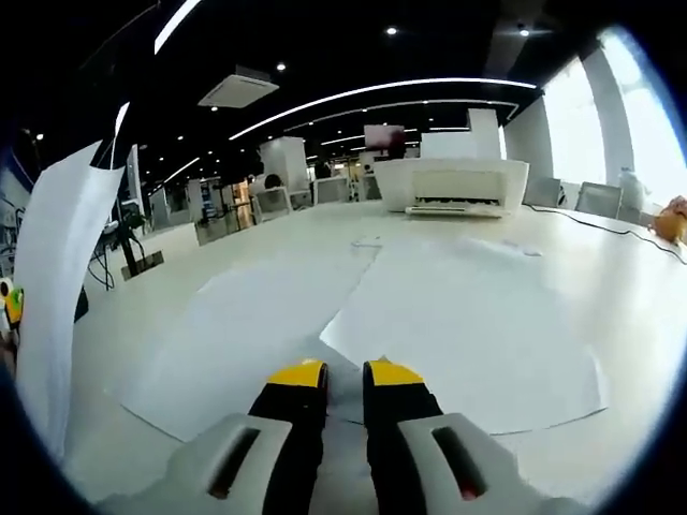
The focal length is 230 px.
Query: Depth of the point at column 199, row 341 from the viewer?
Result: About 0.153m
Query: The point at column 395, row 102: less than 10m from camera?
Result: Yes
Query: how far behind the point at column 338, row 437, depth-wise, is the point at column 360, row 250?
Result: About 0.254m
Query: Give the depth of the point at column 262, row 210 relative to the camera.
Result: About 2.775m
